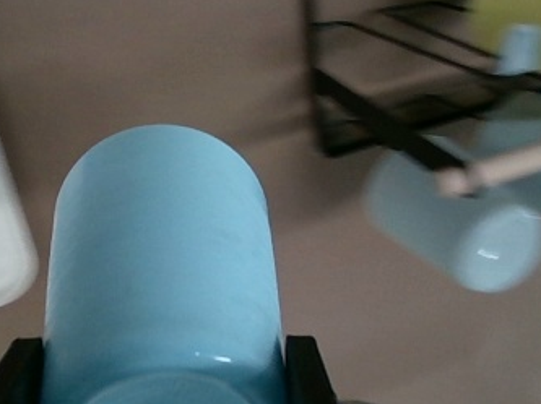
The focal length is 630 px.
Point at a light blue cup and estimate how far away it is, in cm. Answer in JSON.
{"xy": [164, 386], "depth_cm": 12.6}
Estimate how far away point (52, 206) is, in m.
0.44
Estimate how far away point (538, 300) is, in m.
0.64
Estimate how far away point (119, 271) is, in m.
0.14
